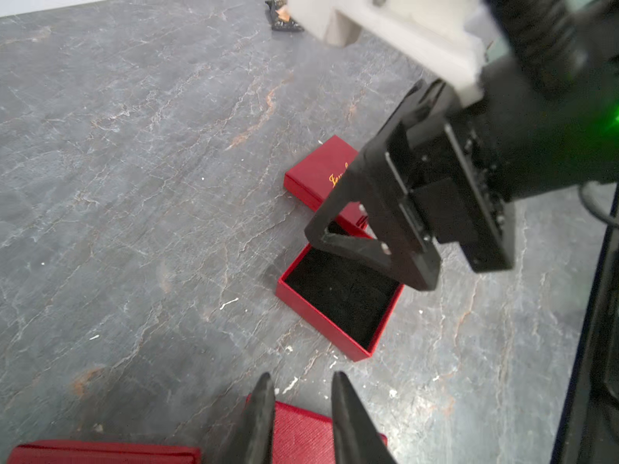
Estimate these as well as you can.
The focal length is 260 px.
**Question:** Which is further off, the spot at pixel (97, 351) or the spot at pixel (24, 77)?
**Answer:** The spot at pixel (24, 77).

**Question:** Which is the more faraway one, the spot at pixel (522, 120) or the spot at pixel (176, 204)?
**Answer:** The spot at pixel (176, 204).

**Question:** From the camera's viewpoint, is the spot at pixel (430, 304) closer in than the spot at pixel (158, 80)? (yes/no)
**Answer:** Yes.

**Question:** Estimate depth: the spot at pixel (21, 108).
**Answer:** 10.0 inches.

**Question:** Length of the straight line joining the spot at pixel (158, 80) and the spot at pixel (21, 108)?
**Answer:** 5.3 inches.

